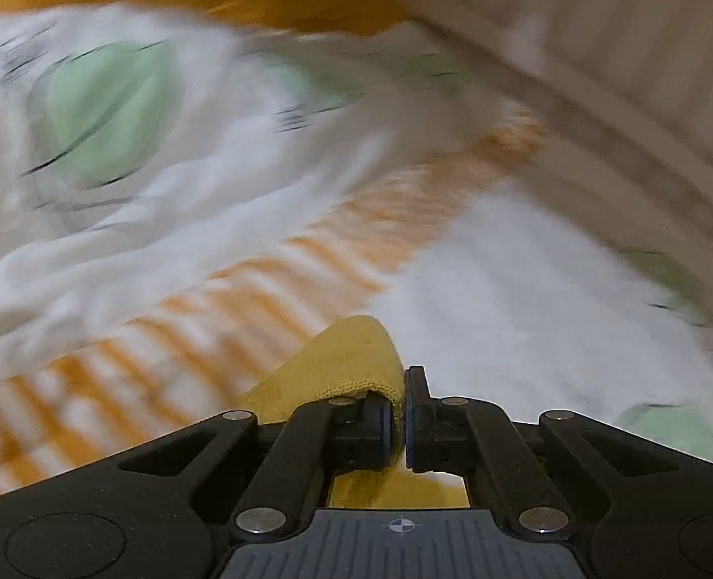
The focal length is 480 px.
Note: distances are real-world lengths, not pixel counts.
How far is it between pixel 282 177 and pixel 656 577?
0.430 metres

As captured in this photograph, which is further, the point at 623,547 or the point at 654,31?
the point at 654,31

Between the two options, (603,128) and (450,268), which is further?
(603,128)

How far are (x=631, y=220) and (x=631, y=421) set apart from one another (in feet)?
2.011

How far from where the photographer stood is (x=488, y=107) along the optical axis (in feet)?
3.020

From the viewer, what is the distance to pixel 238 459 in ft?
0.278

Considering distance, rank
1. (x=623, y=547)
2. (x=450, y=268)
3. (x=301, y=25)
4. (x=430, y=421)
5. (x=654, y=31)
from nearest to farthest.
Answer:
1. (x=623, y=547)
2. (x=430, y=421)
3. (x=450, y=268)
4. (x=301, y=25)
5. (x=654, y=31)

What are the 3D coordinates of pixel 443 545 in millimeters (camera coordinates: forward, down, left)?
(57, 35, -11)

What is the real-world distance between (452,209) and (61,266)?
0.442m

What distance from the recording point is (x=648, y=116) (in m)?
0.857

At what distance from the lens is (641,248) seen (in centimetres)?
82.8

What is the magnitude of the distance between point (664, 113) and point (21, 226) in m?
1.135

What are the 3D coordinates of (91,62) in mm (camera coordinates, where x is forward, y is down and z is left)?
(291, -166, 203)

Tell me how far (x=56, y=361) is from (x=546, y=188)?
2.741ft

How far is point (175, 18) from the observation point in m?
0.426

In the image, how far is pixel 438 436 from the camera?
0.323ft

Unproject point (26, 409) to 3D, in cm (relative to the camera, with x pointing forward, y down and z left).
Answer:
(19.0, 6.0, 16.3)

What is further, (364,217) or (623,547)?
(364,217)

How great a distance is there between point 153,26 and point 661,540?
0.484 metres

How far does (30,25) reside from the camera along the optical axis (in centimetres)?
27.5

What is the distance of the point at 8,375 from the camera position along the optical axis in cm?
19.5

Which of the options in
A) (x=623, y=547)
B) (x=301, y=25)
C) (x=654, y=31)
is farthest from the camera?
(x=654, y=31)

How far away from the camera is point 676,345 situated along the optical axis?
0.568 metres
